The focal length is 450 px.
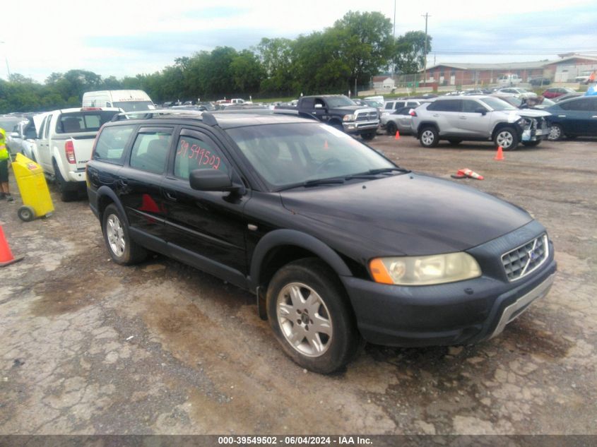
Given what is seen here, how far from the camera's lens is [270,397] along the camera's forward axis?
2.95 metres

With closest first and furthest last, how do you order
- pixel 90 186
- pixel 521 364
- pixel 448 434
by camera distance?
pixel 448 434 < pixel 521 364 < pixel 90 186

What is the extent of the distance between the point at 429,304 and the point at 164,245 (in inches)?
111

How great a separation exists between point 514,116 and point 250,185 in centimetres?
1288

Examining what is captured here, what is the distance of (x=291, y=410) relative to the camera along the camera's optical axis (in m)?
2.82

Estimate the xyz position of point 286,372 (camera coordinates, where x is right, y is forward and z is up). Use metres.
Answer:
(-0.08, 3.20, -1.05)

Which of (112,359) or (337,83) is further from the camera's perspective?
(337,83)

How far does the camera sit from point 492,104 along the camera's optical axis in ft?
47.5

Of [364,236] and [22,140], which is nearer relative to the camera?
[364,236]

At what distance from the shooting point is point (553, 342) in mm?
3416

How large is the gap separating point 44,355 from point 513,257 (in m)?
3.52

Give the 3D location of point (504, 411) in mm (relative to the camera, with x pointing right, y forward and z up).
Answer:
(1237, 2734, -1131)

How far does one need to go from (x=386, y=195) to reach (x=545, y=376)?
5.29 feet

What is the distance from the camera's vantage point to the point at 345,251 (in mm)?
2764

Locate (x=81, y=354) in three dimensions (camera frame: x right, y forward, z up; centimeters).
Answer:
(-169, 355, -103)

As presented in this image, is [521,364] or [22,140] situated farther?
[22,140]

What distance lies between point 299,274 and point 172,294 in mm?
2052

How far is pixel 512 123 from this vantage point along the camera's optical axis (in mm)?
13906

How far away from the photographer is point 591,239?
5645 millimetres

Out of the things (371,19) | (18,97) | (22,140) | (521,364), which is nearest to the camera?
(521,364)

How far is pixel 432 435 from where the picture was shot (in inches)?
101

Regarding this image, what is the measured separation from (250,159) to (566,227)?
15.8 feet

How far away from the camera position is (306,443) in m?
2.56
